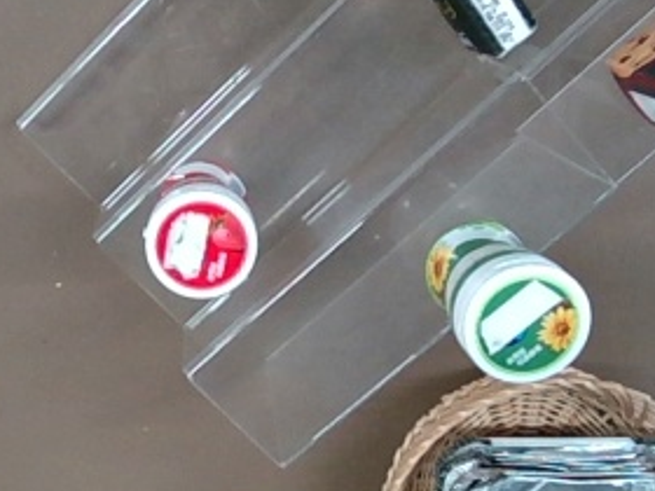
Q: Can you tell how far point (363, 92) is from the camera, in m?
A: about 0.58 m
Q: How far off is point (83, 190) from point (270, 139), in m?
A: about 0.12 m
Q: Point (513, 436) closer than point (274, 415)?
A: no
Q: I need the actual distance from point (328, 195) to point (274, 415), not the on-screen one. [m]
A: about 0.15 m
